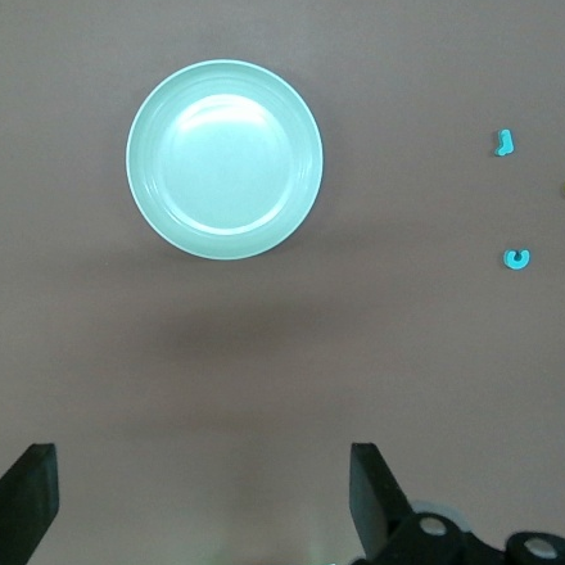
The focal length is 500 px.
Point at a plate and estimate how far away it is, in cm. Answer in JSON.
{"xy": [225, 152], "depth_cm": 51.4}
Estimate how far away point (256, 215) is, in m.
0.529
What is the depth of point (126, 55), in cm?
49.6
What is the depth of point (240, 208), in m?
0.528
